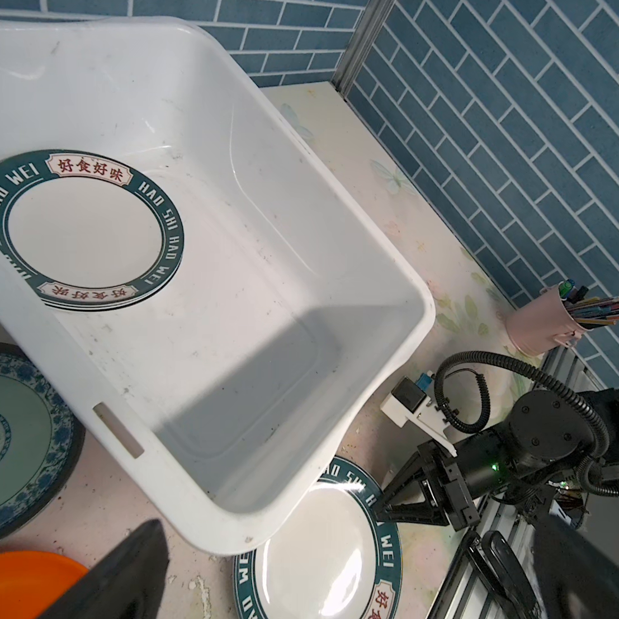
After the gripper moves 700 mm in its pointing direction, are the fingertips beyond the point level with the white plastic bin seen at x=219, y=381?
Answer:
yep
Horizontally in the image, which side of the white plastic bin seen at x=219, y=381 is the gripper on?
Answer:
right
